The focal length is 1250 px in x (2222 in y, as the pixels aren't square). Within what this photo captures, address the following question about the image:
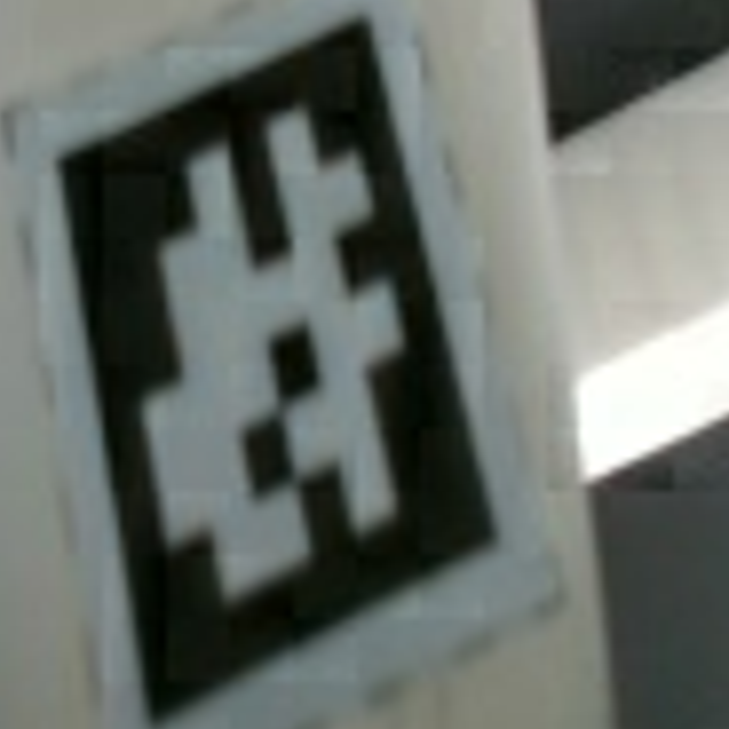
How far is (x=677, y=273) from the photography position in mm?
237

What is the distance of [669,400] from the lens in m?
0.243

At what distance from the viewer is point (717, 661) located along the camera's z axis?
0.370 meters

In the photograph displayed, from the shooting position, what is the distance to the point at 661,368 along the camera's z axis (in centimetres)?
23.7

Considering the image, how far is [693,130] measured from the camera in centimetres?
24.5

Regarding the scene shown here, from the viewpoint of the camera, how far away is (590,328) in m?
0.237

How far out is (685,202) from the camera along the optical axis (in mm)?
240

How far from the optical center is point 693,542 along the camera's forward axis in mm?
337

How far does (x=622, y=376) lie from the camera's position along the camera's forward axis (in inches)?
9.31

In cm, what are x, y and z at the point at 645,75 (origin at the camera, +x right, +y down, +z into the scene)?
(5.3, -3.1, 24.7)
